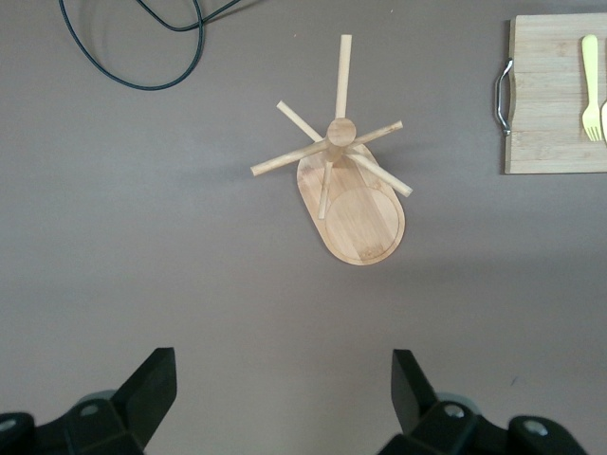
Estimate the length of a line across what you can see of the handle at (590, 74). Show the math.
Physical size ≈ 9.9 cm
Edges: (589, 35), (592, 102)
Size in pixels = √((592 - 589)² + (102 - 35)²) = 67 px
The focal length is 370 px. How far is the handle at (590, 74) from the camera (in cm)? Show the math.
Distance = focal length · physical size / size in pixels = 370 · 9.9 / 67 = 54.7 cm
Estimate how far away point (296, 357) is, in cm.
63.2
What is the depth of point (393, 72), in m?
0.58
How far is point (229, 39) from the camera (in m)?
0.58
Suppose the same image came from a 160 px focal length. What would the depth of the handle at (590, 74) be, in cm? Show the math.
Distance = focal length · physical size / size in pixels = 160 · 9.9 / 67 = 23.6 cm
